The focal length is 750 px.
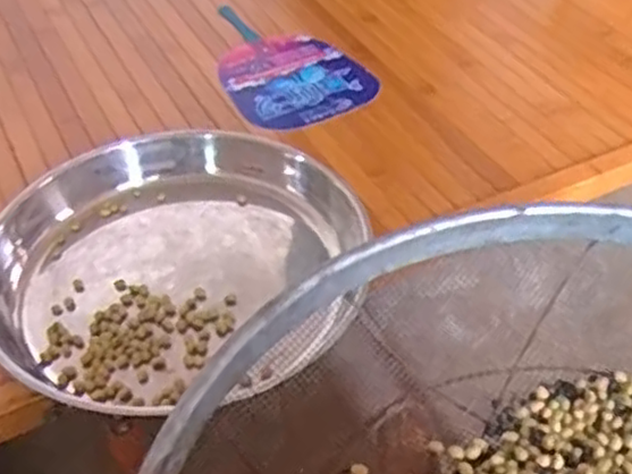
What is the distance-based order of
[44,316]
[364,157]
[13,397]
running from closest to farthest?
[13,397], [44,316], [364,157]

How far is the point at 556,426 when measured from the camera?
482 millimetres

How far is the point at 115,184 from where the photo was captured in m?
0.749

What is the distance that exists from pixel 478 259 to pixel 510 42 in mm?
588

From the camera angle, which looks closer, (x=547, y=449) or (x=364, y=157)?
(x=547, y=449)

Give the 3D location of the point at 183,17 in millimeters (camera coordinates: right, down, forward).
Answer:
(-180, -298, 1027)

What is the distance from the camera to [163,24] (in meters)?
1.015

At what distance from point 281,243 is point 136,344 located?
6.69 inches

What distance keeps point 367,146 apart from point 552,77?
0.285 meters

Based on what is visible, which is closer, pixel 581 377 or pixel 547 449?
pixel 547 449

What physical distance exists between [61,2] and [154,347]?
2.122 feet

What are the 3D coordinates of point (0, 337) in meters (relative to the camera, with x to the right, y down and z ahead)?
(-0.253, 0.081, 0.603)

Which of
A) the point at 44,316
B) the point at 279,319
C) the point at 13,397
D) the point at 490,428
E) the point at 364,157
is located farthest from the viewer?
the point at 364,157

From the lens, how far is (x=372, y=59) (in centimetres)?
95.8

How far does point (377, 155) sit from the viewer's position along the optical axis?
0.819 m

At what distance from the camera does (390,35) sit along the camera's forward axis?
100.2 centimetres

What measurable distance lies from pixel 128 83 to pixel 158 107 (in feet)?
0.190

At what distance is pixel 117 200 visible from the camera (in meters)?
0.750

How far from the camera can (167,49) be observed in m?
0.968

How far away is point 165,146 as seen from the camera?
0.769 meters

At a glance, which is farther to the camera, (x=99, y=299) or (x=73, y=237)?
(x=73, y=237)

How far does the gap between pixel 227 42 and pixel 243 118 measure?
0.199 m

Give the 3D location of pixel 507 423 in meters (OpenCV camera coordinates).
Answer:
(0.128, 0.125, 0.493)
